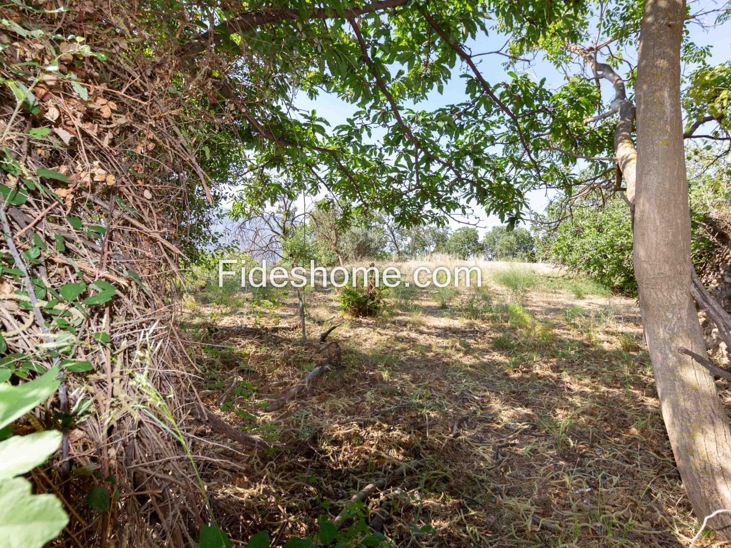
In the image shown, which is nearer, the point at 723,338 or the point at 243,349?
the point at 723,338

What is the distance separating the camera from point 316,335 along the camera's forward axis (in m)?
4.21

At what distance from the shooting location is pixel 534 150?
284 centimetres

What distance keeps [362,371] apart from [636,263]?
228 centimetres

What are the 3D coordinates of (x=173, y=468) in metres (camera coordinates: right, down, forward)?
(-0.46, 0.47, 0.79)

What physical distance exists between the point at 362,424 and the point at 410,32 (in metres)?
3.00

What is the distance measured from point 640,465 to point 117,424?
271cm

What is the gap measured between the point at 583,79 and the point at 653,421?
3.32m

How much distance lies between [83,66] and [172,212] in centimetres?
40

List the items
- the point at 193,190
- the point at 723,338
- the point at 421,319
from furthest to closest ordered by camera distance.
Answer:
the point at 421,319
the point at 723,338
the point at 193,190

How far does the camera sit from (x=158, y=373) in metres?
0.81

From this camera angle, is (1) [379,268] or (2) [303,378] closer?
(2) [303,378]

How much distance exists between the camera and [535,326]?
4586 millimetres

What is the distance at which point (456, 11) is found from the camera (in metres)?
2.35

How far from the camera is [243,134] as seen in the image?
2.25 m

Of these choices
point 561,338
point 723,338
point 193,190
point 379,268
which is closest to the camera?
point 193,190

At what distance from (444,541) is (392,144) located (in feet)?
7.98

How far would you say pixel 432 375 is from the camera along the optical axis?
10.6 feet

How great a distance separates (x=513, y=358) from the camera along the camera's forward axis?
3650 millimetres

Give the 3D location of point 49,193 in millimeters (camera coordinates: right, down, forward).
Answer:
(-690, -176, 723)

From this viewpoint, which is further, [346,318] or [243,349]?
[346,318]

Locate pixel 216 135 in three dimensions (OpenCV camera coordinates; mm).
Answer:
(-524, -489, 1167)

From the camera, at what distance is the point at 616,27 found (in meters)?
3.97
